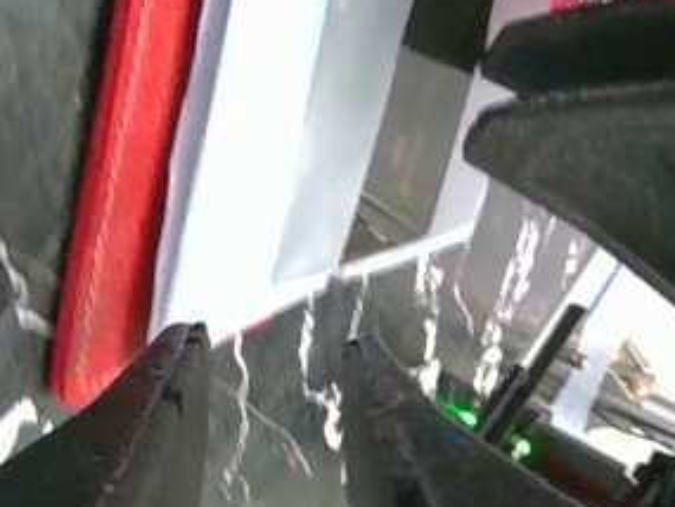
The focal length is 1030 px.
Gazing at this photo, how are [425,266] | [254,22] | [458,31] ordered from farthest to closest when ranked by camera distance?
[425,266] → [458,31] → [254,22]

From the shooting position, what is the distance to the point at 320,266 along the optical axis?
0.212 meters

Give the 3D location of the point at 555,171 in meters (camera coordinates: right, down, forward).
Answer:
(0.041, -0.016, 0.195)

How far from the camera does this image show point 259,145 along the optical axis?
0.174 m

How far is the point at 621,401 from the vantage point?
2.828 feet

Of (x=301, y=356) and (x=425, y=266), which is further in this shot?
(x=425, y=266)

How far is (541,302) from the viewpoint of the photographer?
50.5cm

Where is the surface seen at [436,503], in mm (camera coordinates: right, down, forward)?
(8, 20, 84)

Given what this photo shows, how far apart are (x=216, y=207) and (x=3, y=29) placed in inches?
2.16

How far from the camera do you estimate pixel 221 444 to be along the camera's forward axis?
0.787 ft

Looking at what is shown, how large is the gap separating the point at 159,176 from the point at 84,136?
1.5 centimetres

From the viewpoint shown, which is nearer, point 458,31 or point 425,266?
point 458,31

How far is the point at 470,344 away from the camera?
41.5 centimetres

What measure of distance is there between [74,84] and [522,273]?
0.325 meters

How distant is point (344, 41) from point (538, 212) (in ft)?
0.825

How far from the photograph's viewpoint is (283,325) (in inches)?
9.50

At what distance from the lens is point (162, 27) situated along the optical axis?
0.143m

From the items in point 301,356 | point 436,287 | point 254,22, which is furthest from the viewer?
point 436,287

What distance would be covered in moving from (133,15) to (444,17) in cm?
8.5

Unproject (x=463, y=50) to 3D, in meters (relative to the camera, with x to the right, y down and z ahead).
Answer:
(0.027, -0.044, 0.221)

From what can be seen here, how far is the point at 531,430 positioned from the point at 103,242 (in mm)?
422

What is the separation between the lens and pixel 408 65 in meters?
0.203
